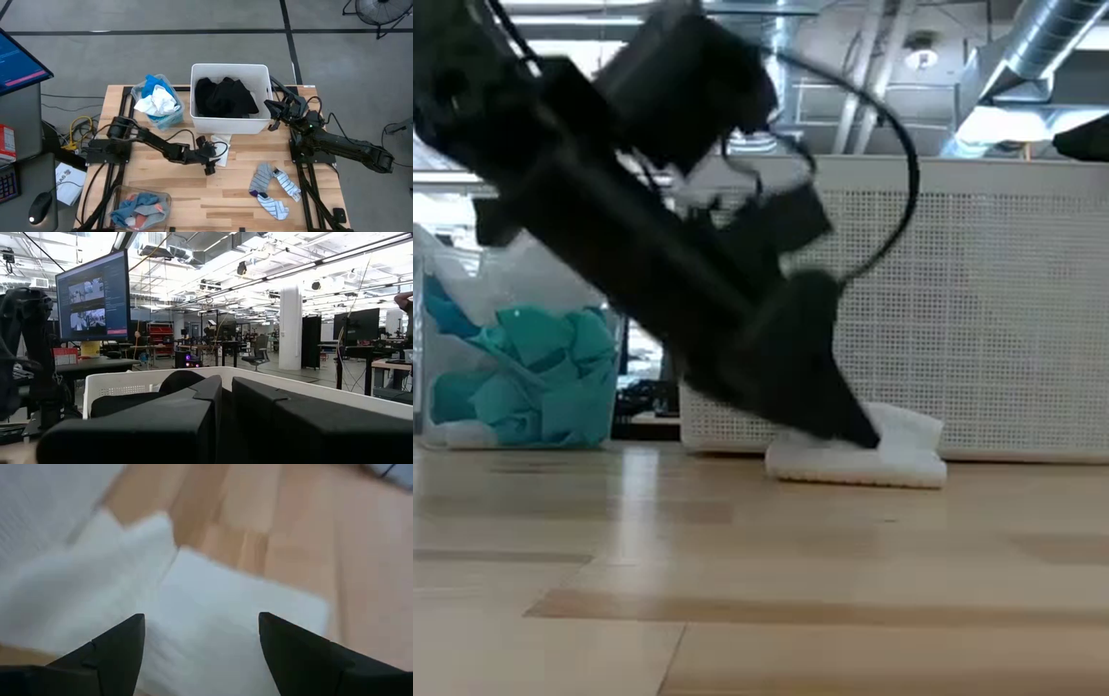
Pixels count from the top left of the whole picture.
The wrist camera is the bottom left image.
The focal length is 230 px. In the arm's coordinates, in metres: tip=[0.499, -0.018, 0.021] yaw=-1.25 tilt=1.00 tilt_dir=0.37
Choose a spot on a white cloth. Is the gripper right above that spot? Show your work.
White cloth: at (189, 617)
Going straight down, the gripper lands at: (206, 644)
Offset right in the image ≈ -0.009 m
Offset up in the image ≈ 0.015 m
Image right, in the arm's axes = (cos(yaw), sin(yaw)) = (cos(-1.25), sin(-1.25)) = (0.315, -0.949)
Image up, in the arm's axes = (-sin(yaw), cos(yaw)) = (0.949, 0.315)
Move = offset right × image right + offset up × image up = -0.009 × (0.315, -0.949) + 0.015 × (0.949, 0.315) = (0.011, 0.013) m
Target = tip + move = (0.499, -0.018) + (0.011, 0.013) = (0.510, -0.005) m
Distance to move = √(0.011² + 0.013²) = 0.017 m
Lined up (within 0.02 m)? 0.017 < 0.02, so yes
